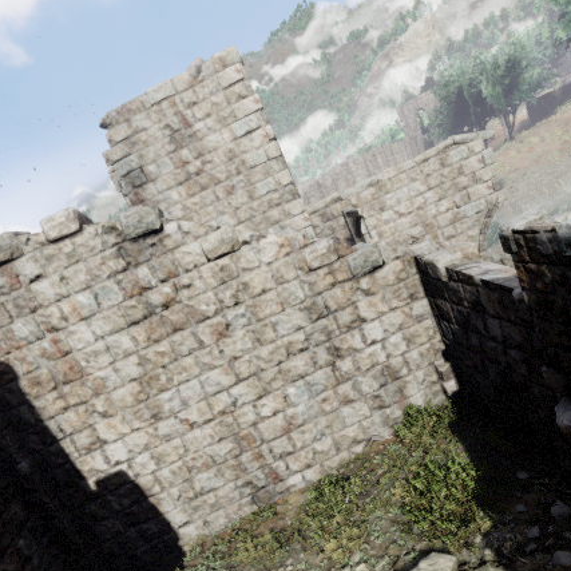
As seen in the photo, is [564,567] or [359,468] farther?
[359,468]

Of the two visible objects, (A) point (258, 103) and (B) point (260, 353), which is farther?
(A) point (258, 103)

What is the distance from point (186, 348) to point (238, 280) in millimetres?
1667

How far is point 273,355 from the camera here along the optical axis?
8470 millimetres

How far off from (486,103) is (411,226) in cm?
4250

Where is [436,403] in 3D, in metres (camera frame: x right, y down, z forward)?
(3.31, 2.58, 9.00)

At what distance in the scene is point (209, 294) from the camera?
825 centimetres

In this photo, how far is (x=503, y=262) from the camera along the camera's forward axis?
57.0ft

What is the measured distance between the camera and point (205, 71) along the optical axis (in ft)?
40.6

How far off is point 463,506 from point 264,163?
10.0 metres

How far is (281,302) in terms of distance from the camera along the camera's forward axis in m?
8.43

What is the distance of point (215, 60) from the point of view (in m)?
12.3

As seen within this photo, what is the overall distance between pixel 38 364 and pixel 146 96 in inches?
314

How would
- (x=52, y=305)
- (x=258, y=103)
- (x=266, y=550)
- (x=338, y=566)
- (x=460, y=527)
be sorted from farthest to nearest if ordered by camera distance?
(x=258, y=103)
(x=52, y=305)
(x=266, y=550)
(x=338, y=566)
(x=460, y=527)

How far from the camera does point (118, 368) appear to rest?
8.18 meters

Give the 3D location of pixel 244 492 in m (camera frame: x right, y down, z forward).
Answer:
(-0.88, 4.42, 8.67)

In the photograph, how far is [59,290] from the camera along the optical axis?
800 centimetres

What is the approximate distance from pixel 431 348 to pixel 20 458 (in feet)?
27.5

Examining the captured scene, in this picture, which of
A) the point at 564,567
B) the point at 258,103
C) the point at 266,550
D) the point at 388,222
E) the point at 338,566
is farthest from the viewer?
the point at 388,222

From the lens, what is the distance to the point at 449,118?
1986 inches

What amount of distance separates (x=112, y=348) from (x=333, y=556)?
5445 mm

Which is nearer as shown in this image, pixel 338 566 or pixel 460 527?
pixel 460 527

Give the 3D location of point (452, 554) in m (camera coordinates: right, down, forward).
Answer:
(2.33, 3.73, 5.46)
